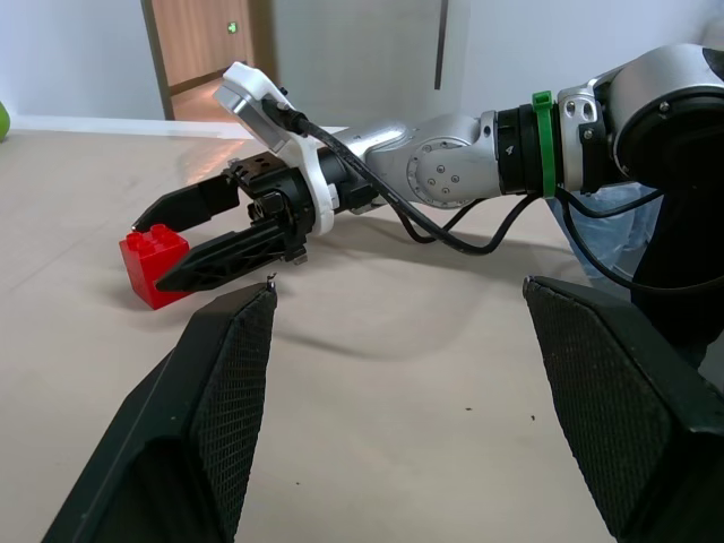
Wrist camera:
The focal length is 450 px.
Is the red cube at (156,264) nearer the camera than the spot at pixel (594,391), or is it the reverse? Return JSON.
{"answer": "spot at pixel (594,391)"}
Compare the spot at pixel (391,403) with the spot at pixel (427,155): which one is closer to the camera? Return JSON.
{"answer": "spot at pixel (391,403)"}
Between the spot at pixel (218,411) and the spot at pixel (552,110), which is further from where the shot was taken? Return JSON.
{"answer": "spot at pixel (552,110)"}
In this picture, how far from the camera is the spot at pixel (304,221)? In m, please. Return JSON.
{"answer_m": 0.278}
Estimate the camera's range to the spot at pixel (612,136). In m, please. Return JSON.
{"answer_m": 0.258}
